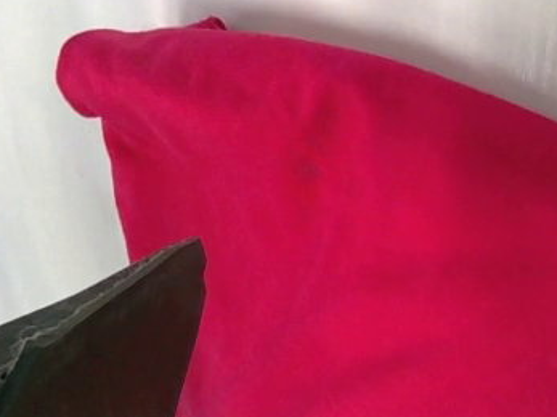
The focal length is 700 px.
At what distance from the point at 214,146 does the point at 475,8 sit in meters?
0.090

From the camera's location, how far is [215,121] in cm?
21.0

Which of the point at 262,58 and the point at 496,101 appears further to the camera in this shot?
the point at 262,58

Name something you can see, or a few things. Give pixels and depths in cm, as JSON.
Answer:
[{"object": "red shirt", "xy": [398, 217], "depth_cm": 17.6}]

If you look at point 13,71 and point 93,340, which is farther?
point 13,71

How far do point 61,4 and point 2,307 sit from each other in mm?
372

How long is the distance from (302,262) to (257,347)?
5.0 cm

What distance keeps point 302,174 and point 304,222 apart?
17 millimetres

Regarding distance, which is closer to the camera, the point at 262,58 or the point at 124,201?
the point at 262,58

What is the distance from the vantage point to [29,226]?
51.6 cm

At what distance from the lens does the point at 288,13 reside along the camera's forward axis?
0.749ft

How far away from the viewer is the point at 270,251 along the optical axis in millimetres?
228

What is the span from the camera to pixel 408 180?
0.558ft

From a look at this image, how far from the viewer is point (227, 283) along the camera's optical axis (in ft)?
0.839

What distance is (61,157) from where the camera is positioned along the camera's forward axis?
0.428 meters

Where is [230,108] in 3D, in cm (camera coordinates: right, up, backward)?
(-1.3, 2.9, -20.5)

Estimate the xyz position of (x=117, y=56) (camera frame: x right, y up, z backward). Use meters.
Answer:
(-0.049, 0.048, -0.230)

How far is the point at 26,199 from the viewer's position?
1.656ft
